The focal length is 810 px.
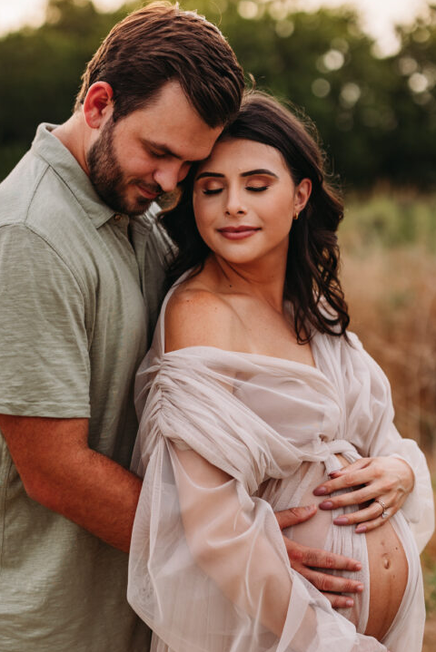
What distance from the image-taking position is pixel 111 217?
85.3 inches

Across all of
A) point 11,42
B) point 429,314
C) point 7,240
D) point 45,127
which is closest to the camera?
point 7,240

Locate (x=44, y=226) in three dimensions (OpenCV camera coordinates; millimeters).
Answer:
(-412, -237, 1940)

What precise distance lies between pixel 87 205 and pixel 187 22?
547 mm

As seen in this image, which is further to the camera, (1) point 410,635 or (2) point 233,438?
(1) point 410,635

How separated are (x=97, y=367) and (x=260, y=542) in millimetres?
607

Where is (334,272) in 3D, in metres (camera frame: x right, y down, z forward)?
(0.38, -0.17, 2.67)

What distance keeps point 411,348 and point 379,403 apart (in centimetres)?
454

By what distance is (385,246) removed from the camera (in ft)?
31.7

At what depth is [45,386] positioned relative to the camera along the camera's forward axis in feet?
6.15

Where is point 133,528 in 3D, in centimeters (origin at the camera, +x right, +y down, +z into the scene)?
(-21, 50, 199)

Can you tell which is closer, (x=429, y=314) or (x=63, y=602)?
(x=63, y=602)

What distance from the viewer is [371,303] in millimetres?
7294

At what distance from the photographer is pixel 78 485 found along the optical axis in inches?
76.3

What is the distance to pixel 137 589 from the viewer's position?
2.02 meters

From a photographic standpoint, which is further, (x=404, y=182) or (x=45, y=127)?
(x=404, y=182)

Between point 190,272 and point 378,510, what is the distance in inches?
34.1

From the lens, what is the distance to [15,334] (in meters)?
1.87

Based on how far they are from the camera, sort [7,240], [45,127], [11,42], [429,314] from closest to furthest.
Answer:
[7,240] → [45,127] → [429,314] → [11,42]

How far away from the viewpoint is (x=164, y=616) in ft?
6.49

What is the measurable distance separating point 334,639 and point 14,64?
18.9 meters

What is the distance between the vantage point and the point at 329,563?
2.10 meters

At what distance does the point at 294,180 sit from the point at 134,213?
52cm
